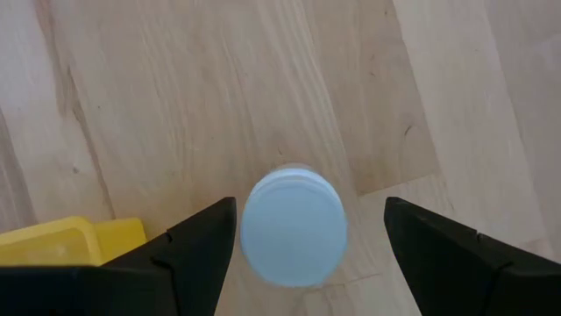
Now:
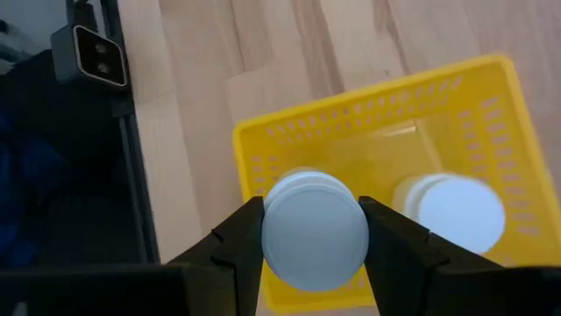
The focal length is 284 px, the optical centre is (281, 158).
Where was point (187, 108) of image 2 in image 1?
out of view
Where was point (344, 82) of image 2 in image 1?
[27, 179]
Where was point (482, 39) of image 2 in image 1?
[177, 131]
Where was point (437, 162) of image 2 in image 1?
hidden
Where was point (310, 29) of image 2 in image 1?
out of view
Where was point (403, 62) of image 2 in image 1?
[93, 156]
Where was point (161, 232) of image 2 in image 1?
out of view
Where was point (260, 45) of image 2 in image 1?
out of view
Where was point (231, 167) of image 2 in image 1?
out of view
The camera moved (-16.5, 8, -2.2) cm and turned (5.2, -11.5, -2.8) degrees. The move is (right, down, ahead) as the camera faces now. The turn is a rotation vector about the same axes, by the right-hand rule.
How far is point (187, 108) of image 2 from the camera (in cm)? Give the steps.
Same point in image 1: out of view, so can't triangulate
Depth ≈ 24.7 cm
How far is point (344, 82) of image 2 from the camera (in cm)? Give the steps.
Same point in image 1: (27, 179)
Lens distortion: small
Without the rotation = (27, 179) rotated by (-5.2, 11.5, 2.8) degrees = (112, 191)
Shift in x = 112 - 344 = -232 px
Pixels from centre = 112 - 281 = -169 px
Depth = (focal length · move right - pixels from centre · move ahead) / shift = (284 · (-16.5) - (-169) · (-2.2)) / (-232) = (-4686 - 371.8) / (-232) = -5057.8 / (-232) = 21.8 cm
